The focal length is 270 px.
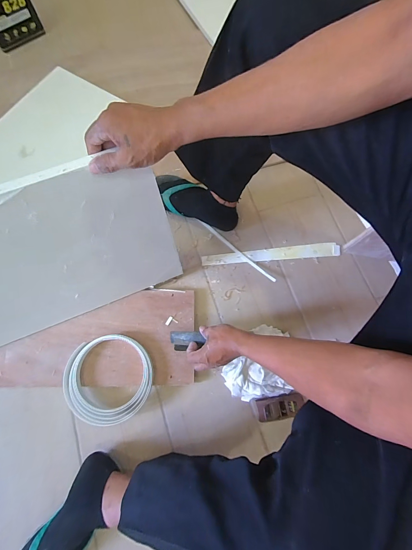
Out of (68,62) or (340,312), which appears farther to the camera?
(68,62)

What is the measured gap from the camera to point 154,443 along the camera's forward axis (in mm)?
613

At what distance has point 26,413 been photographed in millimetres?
635

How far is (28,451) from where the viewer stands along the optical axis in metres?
0.58

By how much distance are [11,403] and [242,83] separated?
2.634 feet

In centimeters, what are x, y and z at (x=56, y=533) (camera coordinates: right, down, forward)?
(-27.0, 46.8, 48.6)

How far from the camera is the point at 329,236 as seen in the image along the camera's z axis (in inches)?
29.49

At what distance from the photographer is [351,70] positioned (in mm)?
245

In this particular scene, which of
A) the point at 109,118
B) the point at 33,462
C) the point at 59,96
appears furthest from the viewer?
the point at 59,96

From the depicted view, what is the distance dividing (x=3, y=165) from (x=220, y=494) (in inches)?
36.51

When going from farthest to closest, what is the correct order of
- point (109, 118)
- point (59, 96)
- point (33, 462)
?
1. point (59, 96)
2. point (33, 462)
3. point (109, 118)

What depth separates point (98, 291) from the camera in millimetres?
691

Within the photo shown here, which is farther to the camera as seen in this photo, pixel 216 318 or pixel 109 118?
pixel 216 318

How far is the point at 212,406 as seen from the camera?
0.64 m

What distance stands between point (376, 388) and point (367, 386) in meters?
0.01

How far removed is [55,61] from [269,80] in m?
1.02

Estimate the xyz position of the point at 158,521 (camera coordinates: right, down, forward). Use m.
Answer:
(-0.069, 0.361, 0.393)

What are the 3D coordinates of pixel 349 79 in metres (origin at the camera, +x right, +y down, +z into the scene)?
(0.134, -0.182, 0.249)

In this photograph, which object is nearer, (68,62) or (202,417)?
(202,417)

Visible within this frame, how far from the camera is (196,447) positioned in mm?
603

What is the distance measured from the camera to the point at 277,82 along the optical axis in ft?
0.90

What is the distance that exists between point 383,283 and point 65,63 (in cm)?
123.1

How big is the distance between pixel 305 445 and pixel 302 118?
0.38 meters
